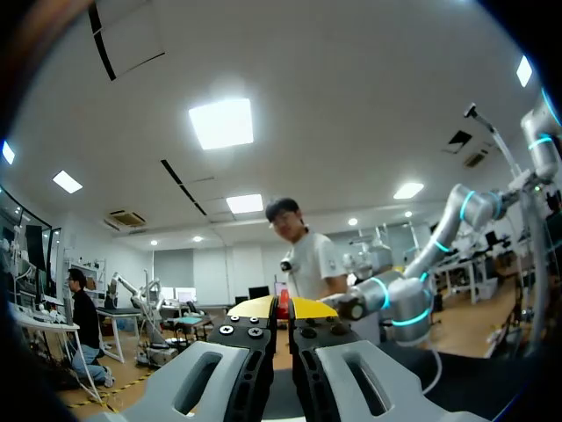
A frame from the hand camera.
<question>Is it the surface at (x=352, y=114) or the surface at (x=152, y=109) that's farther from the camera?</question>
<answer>the surface at (x=352, y=114)</answer>
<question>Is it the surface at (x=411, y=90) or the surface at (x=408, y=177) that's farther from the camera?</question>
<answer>the surface at (x=408, y=177)</answer>
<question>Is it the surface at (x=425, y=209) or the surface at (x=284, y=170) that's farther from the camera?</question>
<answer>the surface at (x=425, y=209)</answer>
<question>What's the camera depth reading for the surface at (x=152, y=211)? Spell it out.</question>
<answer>nine feet</answer>
